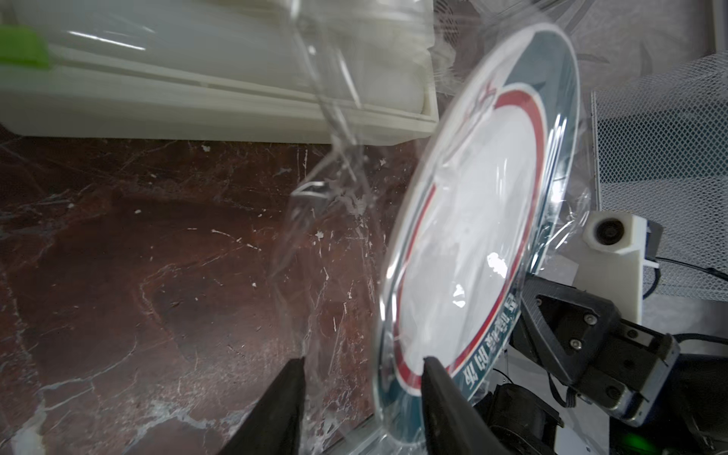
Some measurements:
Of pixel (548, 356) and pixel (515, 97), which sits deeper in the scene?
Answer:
Farther: pixel (548, 356)
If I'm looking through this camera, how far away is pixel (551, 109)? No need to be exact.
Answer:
Somewhere near 13 centimeters.
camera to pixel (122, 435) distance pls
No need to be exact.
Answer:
Roughly 17 centimeters from the viewpoint.
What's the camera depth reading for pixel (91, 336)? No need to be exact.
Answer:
16 centimeters from the camera.
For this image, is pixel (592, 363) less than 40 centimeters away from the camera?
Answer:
yes
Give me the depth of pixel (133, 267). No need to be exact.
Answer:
Pixel (133, 267) sits about 17 centimeters away.
